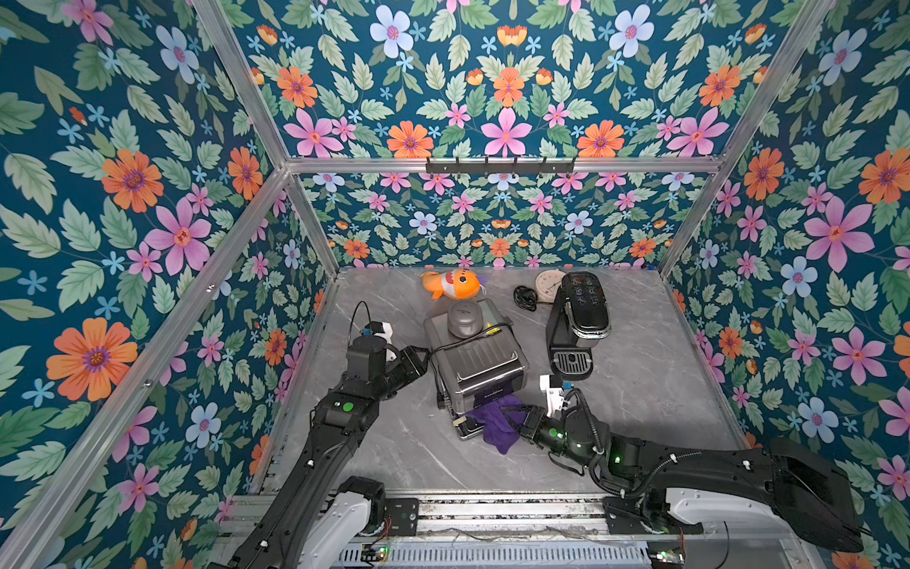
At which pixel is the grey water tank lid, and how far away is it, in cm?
(465, 316), 70.5 cm
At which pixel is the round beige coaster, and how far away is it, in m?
(548, 282), 1.154 m
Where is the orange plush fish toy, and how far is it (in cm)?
(459, 284), 106.8 cm
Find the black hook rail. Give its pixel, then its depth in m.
(457, 168), 0.935 m
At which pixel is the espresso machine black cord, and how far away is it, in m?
(511, 332), 0.760 m
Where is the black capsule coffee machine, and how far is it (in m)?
(578, 314), 0.820 m
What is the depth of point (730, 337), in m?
0.963
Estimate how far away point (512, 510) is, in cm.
76.8
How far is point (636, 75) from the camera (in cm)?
79.2
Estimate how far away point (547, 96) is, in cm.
82.9
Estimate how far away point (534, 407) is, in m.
0.690
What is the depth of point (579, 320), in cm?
81.4
